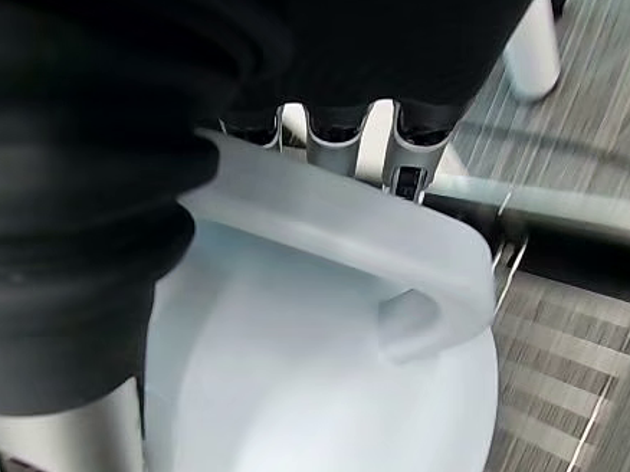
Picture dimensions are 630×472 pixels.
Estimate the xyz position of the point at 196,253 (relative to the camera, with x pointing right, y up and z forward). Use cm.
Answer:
(-2.8, -0.4, 10.3)

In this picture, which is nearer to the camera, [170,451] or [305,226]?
[305,226]

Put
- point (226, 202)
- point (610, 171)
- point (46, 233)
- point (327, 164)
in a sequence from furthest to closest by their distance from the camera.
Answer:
point (610, 171) → point (327, 164) → point (226, 202) → point (46, 233)

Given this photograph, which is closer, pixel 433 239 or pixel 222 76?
pixel 222 76

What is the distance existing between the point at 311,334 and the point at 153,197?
0.06 metres

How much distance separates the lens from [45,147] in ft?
0.14

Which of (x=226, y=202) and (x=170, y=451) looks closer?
(x=226, y=202)

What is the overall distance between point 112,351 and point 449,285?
62mm

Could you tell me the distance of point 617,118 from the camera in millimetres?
653

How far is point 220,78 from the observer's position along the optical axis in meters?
0.06

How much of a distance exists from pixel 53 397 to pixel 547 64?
77.6cm

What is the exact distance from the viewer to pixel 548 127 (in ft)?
2.27

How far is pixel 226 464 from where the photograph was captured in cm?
10.1

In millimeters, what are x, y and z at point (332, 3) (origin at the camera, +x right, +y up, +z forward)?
(2, 28, 60)

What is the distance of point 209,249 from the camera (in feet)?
0.34

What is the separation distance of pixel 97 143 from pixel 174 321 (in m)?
0.06

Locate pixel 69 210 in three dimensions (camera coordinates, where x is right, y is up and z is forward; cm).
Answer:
(-2.5, 0.3, 4.6)

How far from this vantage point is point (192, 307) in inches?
3.95

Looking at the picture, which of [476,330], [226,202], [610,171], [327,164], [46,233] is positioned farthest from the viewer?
[610,171]

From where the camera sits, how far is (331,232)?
7.7cm

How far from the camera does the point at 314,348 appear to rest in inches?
4.14

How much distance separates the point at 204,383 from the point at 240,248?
3.2 cm
